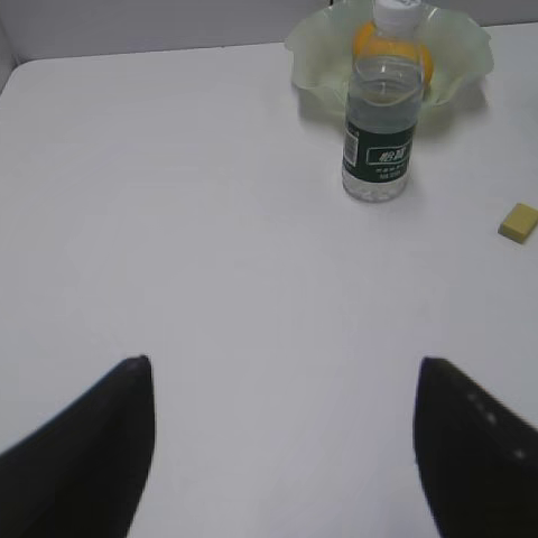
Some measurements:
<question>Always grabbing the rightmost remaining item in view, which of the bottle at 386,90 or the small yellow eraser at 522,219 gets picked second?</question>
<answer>The bottle</answer>
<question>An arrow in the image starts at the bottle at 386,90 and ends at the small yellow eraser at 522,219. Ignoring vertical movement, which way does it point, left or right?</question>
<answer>Right</answer>
